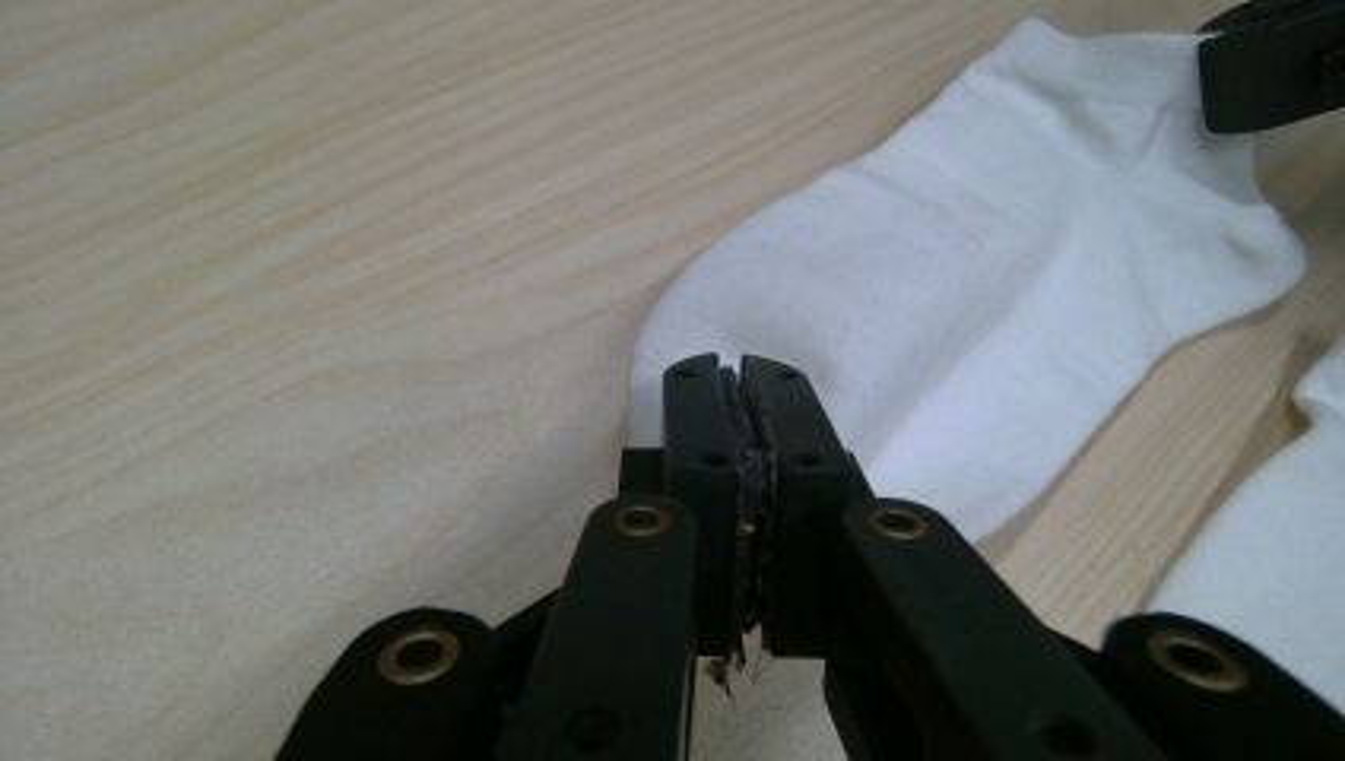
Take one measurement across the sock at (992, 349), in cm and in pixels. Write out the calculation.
Physical span ≈ 8.3 cm
Opposite edges: (858, 161), (1070, 457)
Span in pixels = √((1070 − 858)² + (457 − 161)²) = 364 px
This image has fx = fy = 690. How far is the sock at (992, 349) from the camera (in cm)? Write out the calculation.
Depth = focal length × physical span / span in pixels = 690 × 8.3 / 364 = 15.7 cm
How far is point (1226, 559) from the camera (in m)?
0.135
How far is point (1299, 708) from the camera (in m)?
0.051
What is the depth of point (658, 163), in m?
0.164
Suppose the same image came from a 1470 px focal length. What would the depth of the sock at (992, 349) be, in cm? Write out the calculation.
Depth = focal length × physical span / span in pixels = 1470 × 8.3 / 364 = 33.5 cm
